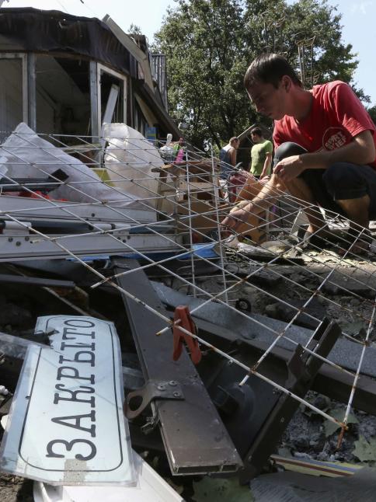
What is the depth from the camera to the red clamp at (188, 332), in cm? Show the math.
Edge pixels: (179, 306), (178, 359)
True span across the line of sight ~ 9.1 cm
Span in the image = sqrt((179 - 178)**2 + (359 - 306)**2) = 53 px
Focal length ~ 480 px
Depth = focal length * true span / span in the image = 480 * 9.1 / 53 = 82.4 cm
